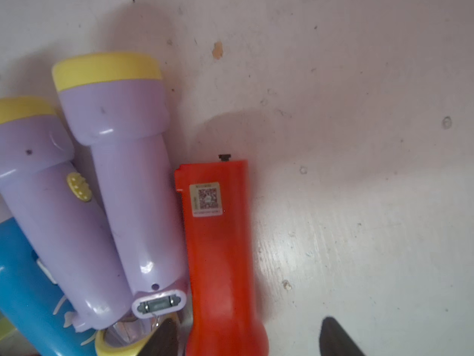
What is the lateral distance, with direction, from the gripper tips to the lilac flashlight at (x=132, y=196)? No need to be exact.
The left/right gap between the gripper fingers and the lilac flashlight at (x=132, y=196) measures 0.06 m to the left.
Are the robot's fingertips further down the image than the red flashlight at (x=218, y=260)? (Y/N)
Y.
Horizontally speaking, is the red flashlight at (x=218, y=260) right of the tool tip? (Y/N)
N
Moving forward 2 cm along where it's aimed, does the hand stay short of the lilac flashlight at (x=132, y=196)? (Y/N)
Y
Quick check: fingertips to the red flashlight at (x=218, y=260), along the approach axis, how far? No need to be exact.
The approach depth from the fingertips to the red flashlight at (x=218, y=260) is about 0.04 m.
